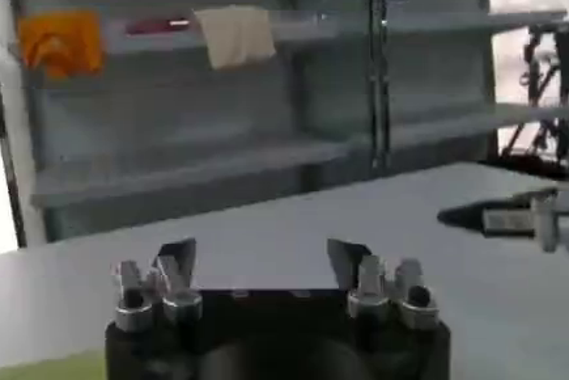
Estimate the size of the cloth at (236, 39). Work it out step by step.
True span ≈ 15.8 cm
Edges: (230, 7), (241, 65)
Span in the image = √((241 − 230)² + (65 − 7)²) = 59 px
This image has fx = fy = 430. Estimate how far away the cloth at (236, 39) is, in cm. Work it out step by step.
Depth = focal length × true span ÷ span in the image = 430 × 15.8 ÷ 59 = 115.2 cm
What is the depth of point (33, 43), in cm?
100.7
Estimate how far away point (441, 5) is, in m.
1.815
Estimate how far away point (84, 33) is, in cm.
103.7
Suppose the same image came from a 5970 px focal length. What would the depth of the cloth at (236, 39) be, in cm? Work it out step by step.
Depth = focal length × true span ÷ span in the image = 5970 × 15.8 ÷ 59 = 1598.7 cm
